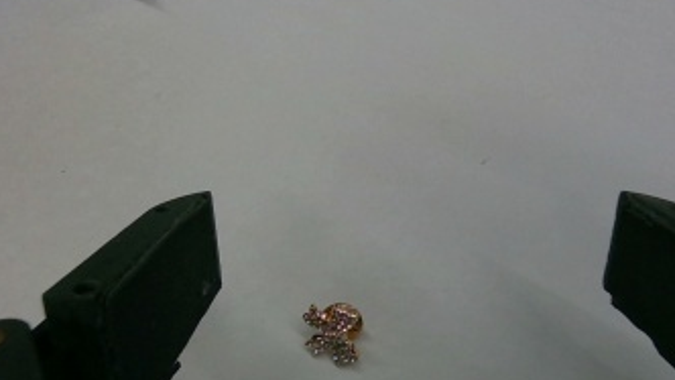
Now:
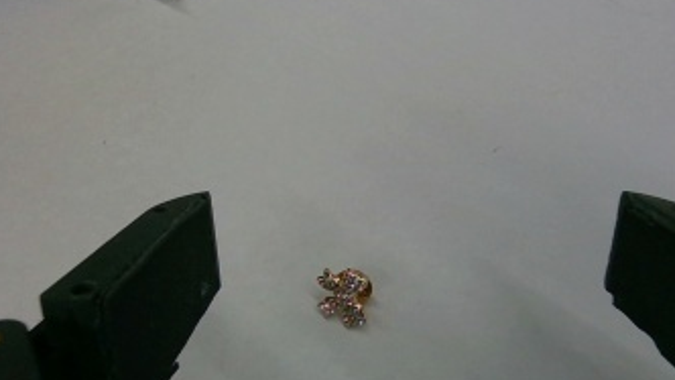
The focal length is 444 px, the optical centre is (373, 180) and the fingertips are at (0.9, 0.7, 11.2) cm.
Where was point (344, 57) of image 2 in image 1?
[323, 61]
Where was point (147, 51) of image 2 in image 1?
[121, 54]
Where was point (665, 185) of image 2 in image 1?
[663, 184]
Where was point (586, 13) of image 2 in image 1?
[569, 12]
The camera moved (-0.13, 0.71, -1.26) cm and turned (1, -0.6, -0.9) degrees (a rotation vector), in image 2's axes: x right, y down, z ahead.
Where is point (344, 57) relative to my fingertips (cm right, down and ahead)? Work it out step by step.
Same point in image 1: (323, 61)
Lens distortion: small, but the point shifts too little to triangulate reliably
Depth ~ 18.8 cm
Right of the camera = (x - centre x) * depth / focal length = (344 - 373) * 18.8 / 444 = -1.2 cm
Down from the camera = (y - centre y) * depth / focal length = (57 - 180) * 18.8 / 444 = -5.2 cm
From the fingertips = (right, down, depth) - fingertips = (-1.2, -5.2, 18.8) - (0.9, 0.7, 11.2) = (-2.1, -5.9, 7.6) cm
Is that point where the fingertips would close? no
